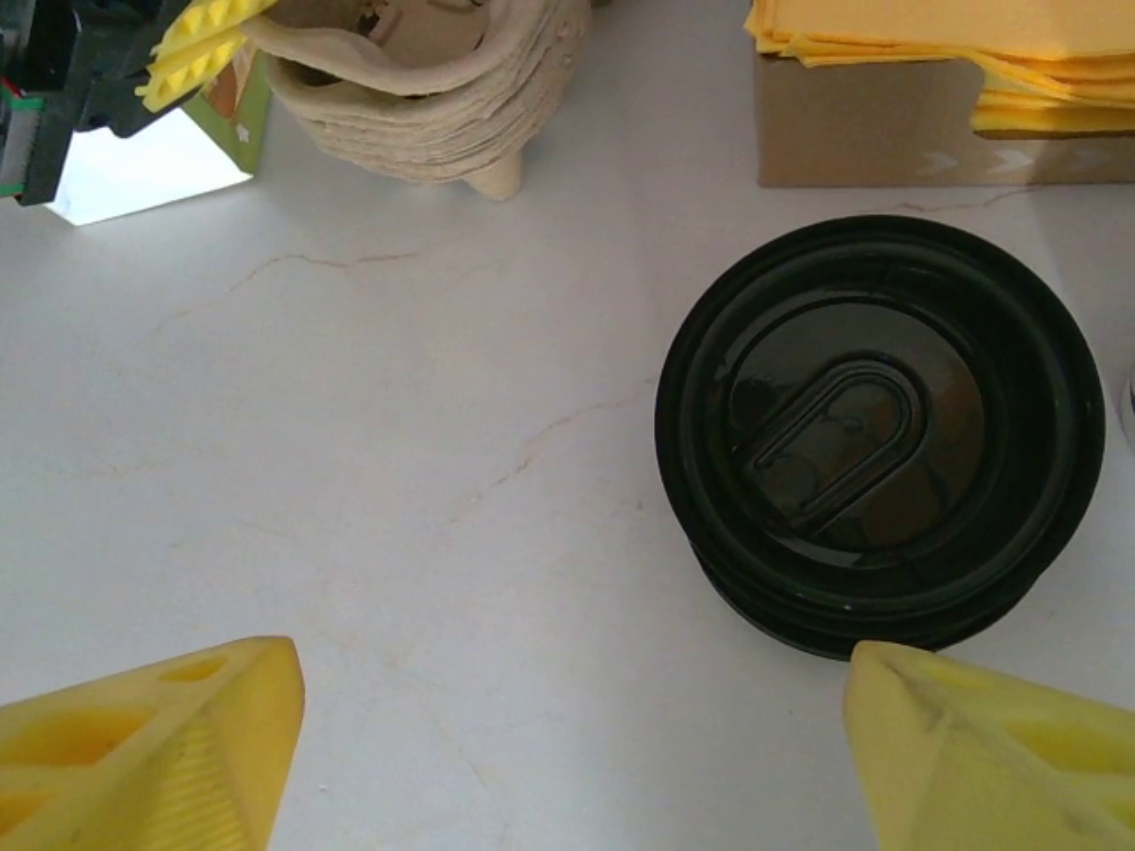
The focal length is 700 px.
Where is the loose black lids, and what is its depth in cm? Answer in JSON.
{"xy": [878, 435], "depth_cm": 16.4}
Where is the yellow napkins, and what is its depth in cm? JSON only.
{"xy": [960, 54], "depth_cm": 19.0}
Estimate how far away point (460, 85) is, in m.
0.212
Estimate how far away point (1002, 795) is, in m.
0.062
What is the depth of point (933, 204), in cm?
23.7
